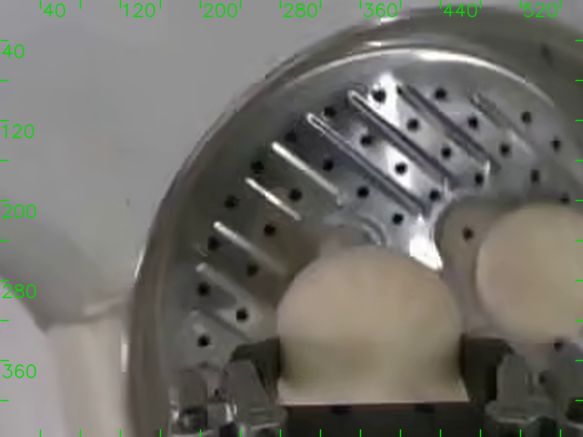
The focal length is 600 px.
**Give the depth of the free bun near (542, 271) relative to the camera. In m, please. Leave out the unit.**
0.296

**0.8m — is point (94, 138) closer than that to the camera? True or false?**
true

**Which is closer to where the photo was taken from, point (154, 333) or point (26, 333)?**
point (154, 333)

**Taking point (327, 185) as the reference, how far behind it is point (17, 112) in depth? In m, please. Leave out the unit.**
0.122

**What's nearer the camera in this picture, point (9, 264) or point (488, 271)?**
point (488, 271)

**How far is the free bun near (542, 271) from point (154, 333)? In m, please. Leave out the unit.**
0.193

